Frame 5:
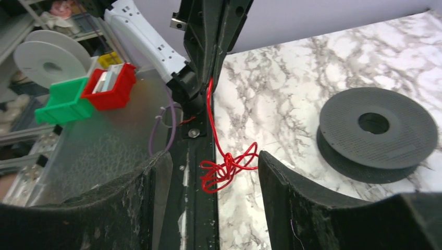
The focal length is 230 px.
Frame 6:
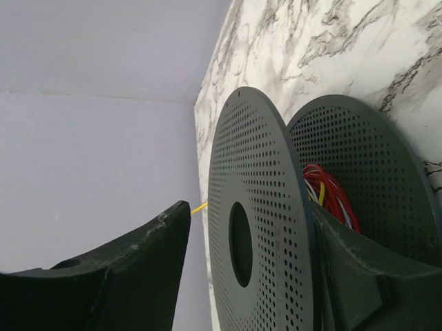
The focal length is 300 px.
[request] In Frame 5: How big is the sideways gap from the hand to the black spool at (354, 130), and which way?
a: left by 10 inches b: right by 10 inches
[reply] b: right by 10 inches
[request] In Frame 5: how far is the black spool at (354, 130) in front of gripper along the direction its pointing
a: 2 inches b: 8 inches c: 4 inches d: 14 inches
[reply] b: 8 inches
